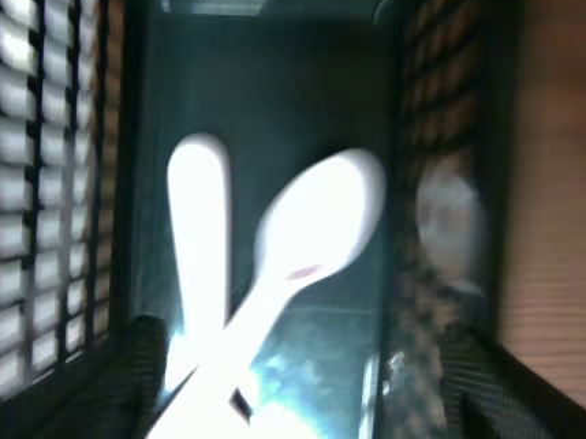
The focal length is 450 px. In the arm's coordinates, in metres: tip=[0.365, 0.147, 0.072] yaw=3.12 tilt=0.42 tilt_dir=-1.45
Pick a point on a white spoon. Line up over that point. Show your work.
White spoon: pixel (316, 228)
Where the gripper would land: (314, 280)
Gap right in the image ≈ 0.001 m
Gap up in the image ≈ 0.020 m
Image right, in the arm's axes = (cos(yaw), sin(yaw)) = (cos(3.12), sin(3.12)) = (-1.000, 0.022)
Image up, in the arm's axes = (-sin(yaw), cos(yaw)) = (-0.022, -1.000)
Move = gap right * image right + gap up * image up = 0.001 * (-1.000, 0.022) + 0.020 * (-0.022, -1.000) = (-0.001, -0.020) m
Target = tip + move = (0.365, 0.147) + (-0.001, -0.020) = (0.364, 0.127) m
Length of the move = sqrt((-0.001)^2 + (-0.020)^2) = 0.02002 m
Lined up before moving (within 0.02 m)? 0.02002 >= 0.02, so no
